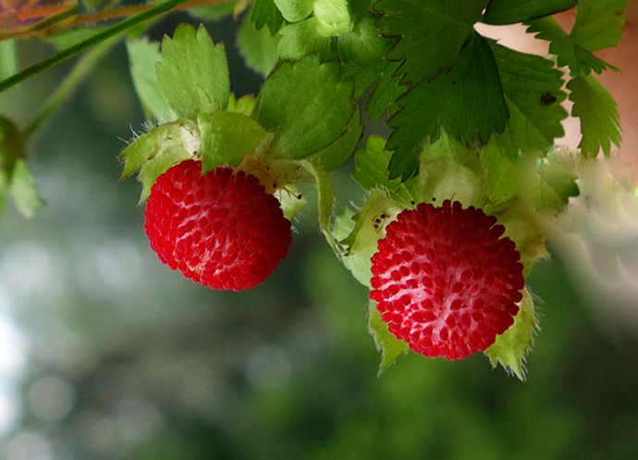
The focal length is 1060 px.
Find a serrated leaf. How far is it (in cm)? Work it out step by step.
Location: (449, 107)
Opposite edges: (390, 161), (496, 67)
Size in pixels = sqrt((496 - 390)**2 + (161 - 67)**2) = 142 px
Actual size ~ 1.0 cm
Depth = focal length * actual size / size in pixels = 1060 * 1.0 / 142 = 7.5 cm
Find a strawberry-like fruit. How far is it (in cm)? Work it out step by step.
Location: (446, 279)
Opposite edges: (409, 209), (483, 350)
Size in pixels = sqrt((483 - 409)**2 + (350 - 209)**2) = 159 px
Actual size ~ 1.1 cm
Depth = focal length * actual size / size in pixels = 1060 * 1.1 / 159 = 7.3 cm
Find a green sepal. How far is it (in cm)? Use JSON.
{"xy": [304, 107], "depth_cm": 7.7}
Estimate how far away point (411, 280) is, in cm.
7.5
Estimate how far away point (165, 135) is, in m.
0.078
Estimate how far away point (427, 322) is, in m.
0.075
